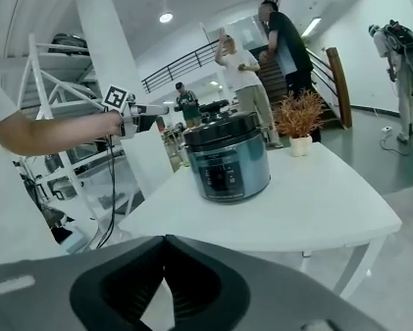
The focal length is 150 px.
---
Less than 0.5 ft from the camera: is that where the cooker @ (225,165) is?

No

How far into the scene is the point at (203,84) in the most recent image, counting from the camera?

20.4 ft

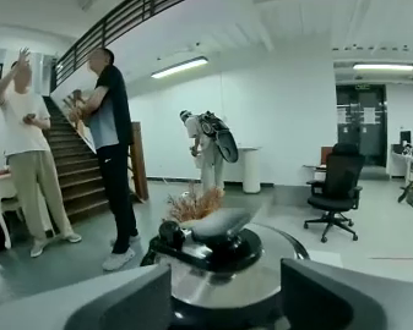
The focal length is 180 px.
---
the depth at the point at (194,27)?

8.0 ft

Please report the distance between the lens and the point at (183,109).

12.4 ft

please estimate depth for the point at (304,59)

8.4 ft

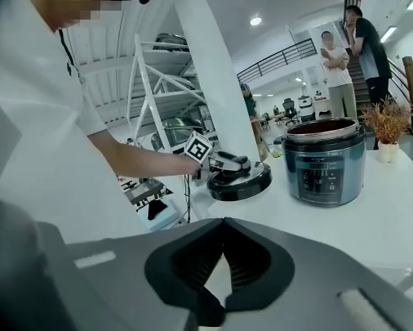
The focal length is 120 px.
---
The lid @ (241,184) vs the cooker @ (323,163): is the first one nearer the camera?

No

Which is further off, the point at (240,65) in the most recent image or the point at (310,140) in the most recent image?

The point at (240,65) in the most recent image

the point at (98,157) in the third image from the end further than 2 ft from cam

Yes

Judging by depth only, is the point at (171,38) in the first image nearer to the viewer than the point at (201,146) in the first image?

No

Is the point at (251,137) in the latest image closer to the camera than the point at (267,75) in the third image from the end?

Yes

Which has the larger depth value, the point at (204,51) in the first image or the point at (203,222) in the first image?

The point at (204,51) in the first image

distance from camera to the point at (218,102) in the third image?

3.0 ft

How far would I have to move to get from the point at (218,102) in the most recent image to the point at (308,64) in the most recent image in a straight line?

19.8 ft

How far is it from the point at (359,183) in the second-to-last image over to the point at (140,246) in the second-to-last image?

15.8 ft

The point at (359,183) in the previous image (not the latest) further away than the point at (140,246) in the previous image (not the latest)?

Yes

